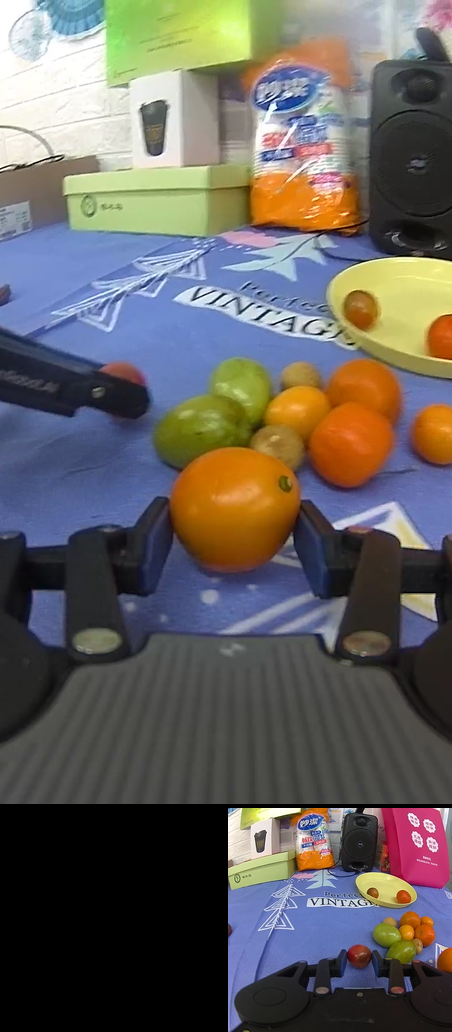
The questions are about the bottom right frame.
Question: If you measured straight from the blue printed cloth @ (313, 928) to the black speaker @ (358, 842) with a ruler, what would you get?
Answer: Around 34.9 cm

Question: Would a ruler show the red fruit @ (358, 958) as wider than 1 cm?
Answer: Yes

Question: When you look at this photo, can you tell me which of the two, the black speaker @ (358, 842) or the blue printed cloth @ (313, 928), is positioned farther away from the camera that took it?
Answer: The black speaker

